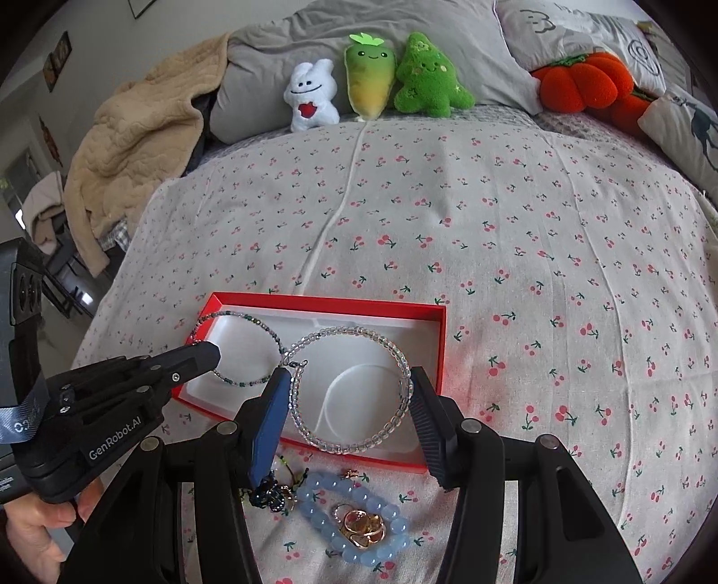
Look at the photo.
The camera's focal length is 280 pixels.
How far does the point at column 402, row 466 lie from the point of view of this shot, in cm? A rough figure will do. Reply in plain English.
Estimated at 11 centimeters.
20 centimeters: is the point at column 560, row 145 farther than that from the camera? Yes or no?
yes
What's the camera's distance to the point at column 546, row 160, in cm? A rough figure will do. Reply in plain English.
Approximately 27 centimeters.
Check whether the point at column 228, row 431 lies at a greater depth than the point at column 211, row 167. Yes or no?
no
